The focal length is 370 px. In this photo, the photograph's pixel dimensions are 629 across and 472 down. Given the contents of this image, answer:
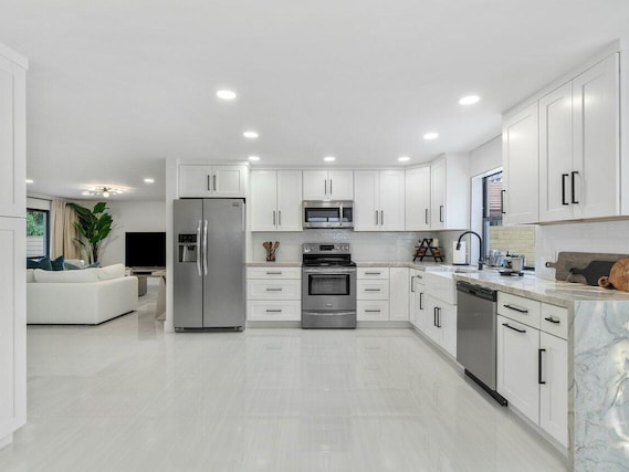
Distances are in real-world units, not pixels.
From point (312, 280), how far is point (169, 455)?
315cm

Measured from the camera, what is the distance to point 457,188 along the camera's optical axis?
472 centimetres

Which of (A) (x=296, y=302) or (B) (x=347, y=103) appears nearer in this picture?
(B) (x=347, y=103)

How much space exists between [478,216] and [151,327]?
15.1 ft

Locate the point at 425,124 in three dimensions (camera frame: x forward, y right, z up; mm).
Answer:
(3497, 1046, 1053)

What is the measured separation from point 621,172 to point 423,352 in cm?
260

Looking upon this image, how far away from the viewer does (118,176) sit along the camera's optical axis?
6312 mm

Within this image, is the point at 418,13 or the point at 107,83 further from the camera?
the point at 107,83

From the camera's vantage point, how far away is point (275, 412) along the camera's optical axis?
261cm

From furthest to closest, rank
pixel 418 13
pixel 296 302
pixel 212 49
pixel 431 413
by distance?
pixel 296 302, pixel 431 413, pixel 212 49, pixel 418 13

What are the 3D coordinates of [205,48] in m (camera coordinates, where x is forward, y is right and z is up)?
(2.16, -0.62, 1.08)

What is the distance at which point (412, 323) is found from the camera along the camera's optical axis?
16.1 feet

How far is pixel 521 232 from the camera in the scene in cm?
379

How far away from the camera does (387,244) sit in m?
5.74

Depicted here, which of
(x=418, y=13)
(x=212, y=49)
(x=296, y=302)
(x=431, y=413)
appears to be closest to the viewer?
(x=418, y=13)

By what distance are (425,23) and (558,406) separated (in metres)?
2.15

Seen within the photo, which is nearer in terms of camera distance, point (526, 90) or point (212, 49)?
point (212, 49)

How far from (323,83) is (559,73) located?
1558mm

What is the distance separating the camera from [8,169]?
2.23 metres

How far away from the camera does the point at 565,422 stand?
1936 millimetres

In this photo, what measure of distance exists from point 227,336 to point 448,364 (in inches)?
105

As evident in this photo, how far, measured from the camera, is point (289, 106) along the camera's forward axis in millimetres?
3056

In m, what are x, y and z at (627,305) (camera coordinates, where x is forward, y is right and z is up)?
(1.84, 1.58, -0.35)
